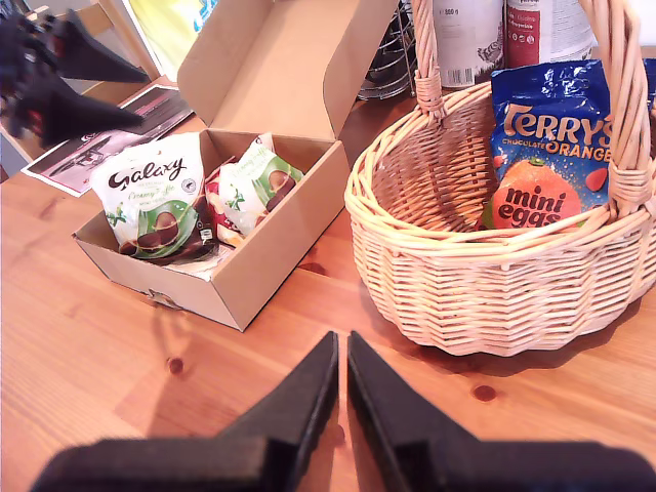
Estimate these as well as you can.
Out of the white-green bag at <257, 180> and the woven basket at <482, 298>, closest to the camera is the woven basket.
In camera coordinates, the spot at <73, 330> has a depth of 46 cm.
Comparing how far the spot at <505, 256> and the cardboard box at <265, 265> are from the camera, the farther is the cardboard box at <265, 265>.
The spot at <236, 42> sits 58 cm from the camera.
